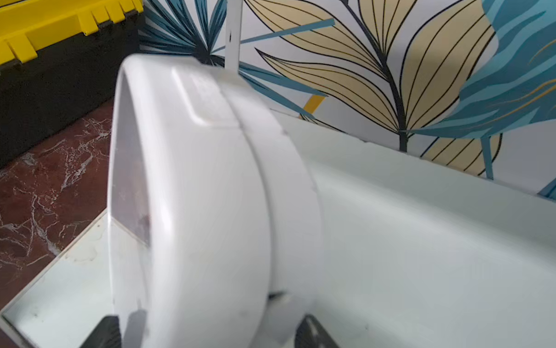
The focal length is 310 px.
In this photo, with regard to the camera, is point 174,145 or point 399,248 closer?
point 174,145

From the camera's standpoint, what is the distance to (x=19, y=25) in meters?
0.31

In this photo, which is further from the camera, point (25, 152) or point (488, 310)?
point (25, 152)

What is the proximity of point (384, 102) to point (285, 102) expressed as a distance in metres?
0.15

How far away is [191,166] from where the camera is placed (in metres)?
0.06

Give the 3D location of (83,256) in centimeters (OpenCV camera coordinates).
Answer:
(-9.5, 3.8, 13.6)

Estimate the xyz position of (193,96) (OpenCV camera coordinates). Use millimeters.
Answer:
(-21, -18, 72)

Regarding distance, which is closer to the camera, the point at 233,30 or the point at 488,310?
the point at 488,310

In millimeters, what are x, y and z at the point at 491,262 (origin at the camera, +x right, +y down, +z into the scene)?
(98, 39, 178)

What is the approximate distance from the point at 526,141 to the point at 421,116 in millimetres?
118

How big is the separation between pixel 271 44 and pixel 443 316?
445 mm

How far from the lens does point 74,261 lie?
134 mm

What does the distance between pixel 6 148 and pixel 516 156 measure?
68.8 centimetres

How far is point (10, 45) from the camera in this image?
0.30 meters

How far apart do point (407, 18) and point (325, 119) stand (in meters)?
0.18

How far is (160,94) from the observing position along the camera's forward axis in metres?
0.07

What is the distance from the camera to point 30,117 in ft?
1.18

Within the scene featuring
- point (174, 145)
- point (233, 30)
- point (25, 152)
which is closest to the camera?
point (174, 145)

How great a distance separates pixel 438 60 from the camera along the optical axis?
0.46 m

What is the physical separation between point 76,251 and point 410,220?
175 millimetres

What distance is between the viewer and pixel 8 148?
0.35 metres

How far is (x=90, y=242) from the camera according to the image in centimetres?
14.1

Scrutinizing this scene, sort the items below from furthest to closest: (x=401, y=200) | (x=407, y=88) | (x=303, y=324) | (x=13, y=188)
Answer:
(x=407, y=88)
(x=13, y=188)
(x=401, y=200)
(x=303, y=324)
